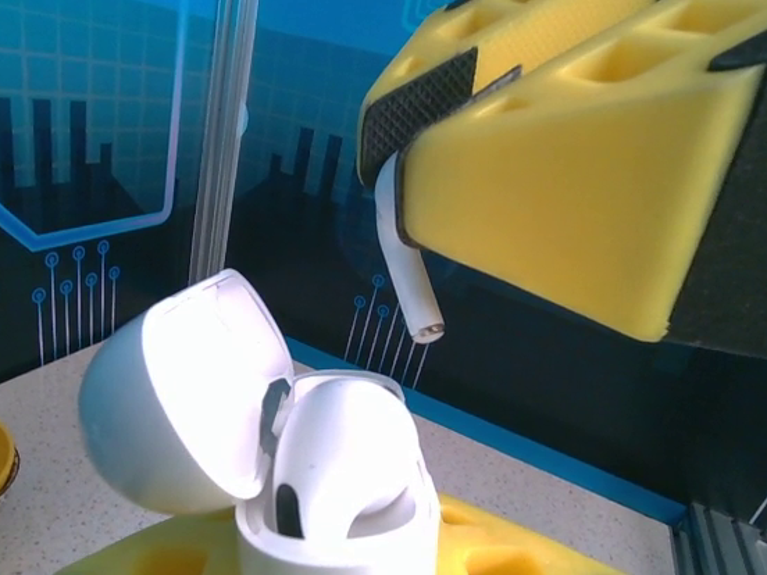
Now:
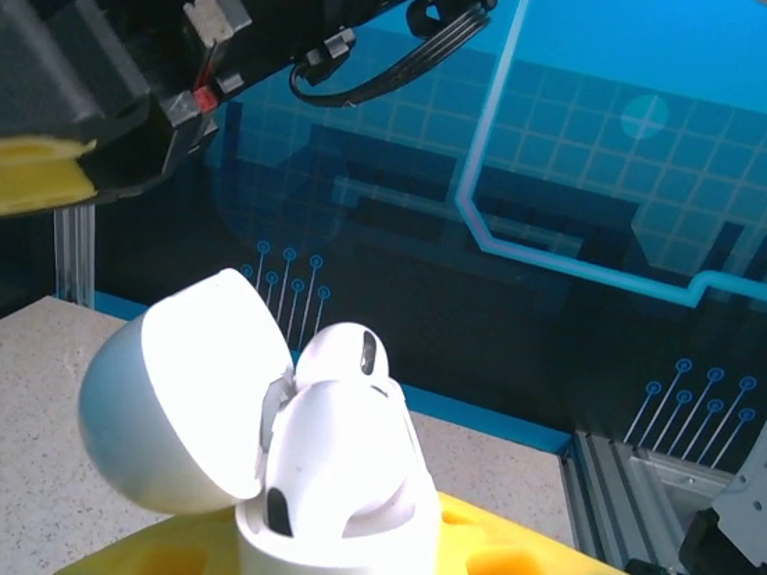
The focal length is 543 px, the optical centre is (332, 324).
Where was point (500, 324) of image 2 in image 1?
[614, 379]
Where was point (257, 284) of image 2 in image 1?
[368, 315]
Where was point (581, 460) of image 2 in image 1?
[696, 534]
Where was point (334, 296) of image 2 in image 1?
[446, 336]
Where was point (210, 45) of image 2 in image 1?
moved
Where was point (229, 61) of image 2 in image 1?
moved
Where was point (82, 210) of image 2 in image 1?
[217, 232]
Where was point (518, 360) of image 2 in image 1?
[631, 418]
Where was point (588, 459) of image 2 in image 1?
[704, 534]
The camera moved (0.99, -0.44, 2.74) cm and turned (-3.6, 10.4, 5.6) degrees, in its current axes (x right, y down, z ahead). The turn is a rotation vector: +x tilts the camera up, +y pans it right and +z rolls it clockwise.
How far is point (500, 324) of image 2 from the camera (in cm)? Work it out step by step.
Match in image 1: (614, 379)
Lens distortion: small
With the camera's turn undone = (614, 379) rotated by (3.6, -10.4, -5.6) degrees = (500, 321)
Shift in y = 321 - 324 = -3 px, too small to triangulate
Estimated depth: about 67.3 cm
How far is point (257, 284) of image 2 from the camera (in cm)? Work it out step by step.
Match in image 1: (368, 315)
Lens distortion: small
With the camera's turn undone = (368, 315) rotated by (3.6, -10.4, -5.6) degrees = (266, 282)
Shift in x = 266 - 257 = 9 px, too small to triangulate
Estimated depth: about 73.5 cm
